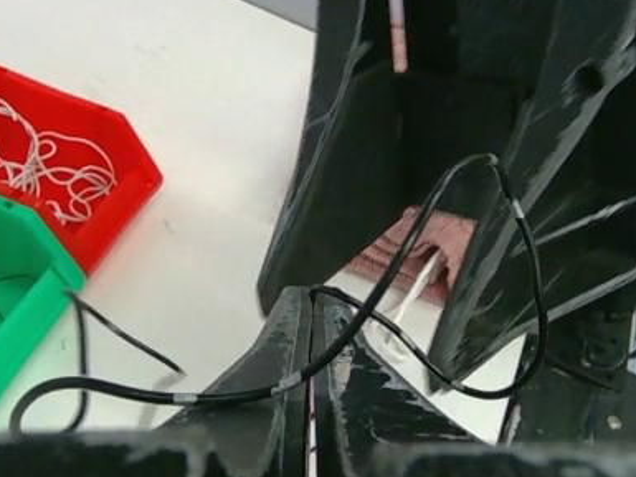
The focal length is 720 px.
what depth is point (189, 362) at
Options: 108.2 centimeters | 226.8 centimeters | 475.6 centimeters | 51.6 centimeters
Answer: 51.6 centimeters
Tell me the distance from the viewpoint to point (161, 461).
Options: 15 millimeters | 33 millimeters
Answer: 33 millimeters
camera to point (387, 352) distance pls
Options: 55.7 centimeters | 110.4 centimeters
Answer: 55.7 centimeters
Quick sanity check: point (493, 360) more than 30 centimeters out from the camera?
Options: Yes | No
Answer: Yes
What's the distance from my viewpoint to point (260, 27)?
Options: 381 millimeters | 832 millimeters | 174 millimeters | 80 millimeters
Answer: 832 millimeters
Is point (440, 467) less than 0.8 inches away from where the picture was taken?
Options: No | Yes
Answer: No
